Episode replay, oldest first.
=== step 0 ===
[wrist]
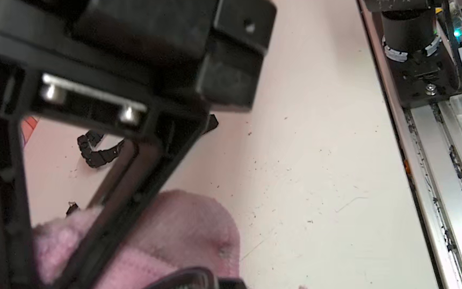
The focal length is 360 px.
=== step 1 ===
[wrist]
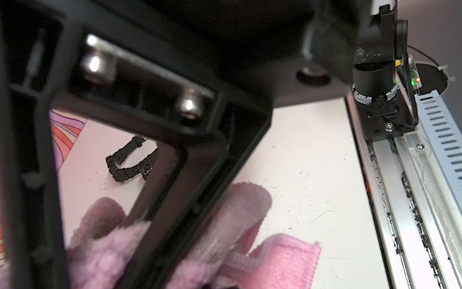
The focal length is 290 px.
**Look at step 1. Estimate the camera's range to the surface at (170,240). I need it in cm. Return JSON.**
{"answer_cm": 7.9}

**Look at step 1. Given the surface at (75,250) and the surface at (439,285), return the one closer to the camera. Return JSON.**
{"answer": "surface at (75,250)"}

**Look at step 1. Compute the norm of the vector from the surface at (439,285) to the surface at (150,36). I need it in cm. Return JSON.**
{"answer_cm": 36.2}

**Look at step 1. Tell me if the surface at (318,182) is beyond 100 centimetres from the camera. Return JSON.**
{"answer": false}

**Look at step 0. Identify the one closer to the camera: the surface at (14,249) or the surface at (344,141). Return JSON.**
{"answer": "surface at (14,249)"}

